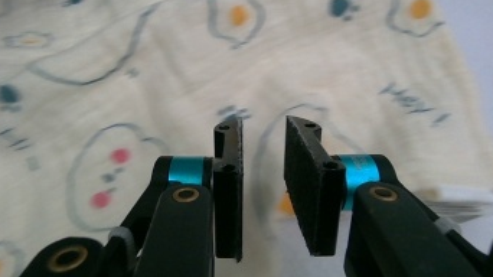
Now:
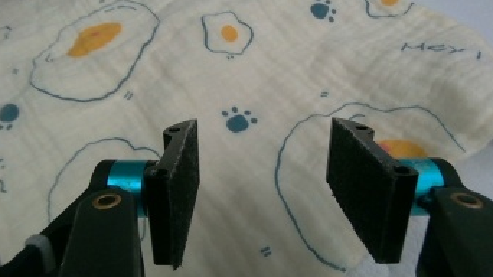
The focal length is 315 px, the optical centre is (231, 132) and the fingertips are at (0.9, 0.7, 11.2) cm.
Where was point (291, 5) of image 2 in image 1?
out of view
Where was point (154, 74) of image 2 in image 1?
[156, 55]
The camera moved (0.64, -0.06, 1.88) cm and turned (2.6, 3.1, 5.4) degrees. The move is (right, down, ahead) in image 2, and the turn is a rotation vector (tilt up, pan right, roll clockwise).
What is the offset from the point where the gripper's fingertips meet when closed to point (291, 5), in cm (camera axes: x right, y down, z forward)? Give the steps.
Match in image 1: out of view, so can't triangulate
Depth: about 18.5 cm
Right of the camera = (x - centre x) * depth / focal length = (291 - 231) * 18.5 / 315 = 3.5 cm
Down from the camera = (y - centre y) * depth / focal length = (5 - 132) * 18.5 / 315 = -7.5 cm
From the fingertips = (right, down, depth) - fingertips = (3.5, -7.5, 18.5) - (0.9, 0.7, 11.2) = (2.6, -8.2, 7.3) cm
Between the fingers? no
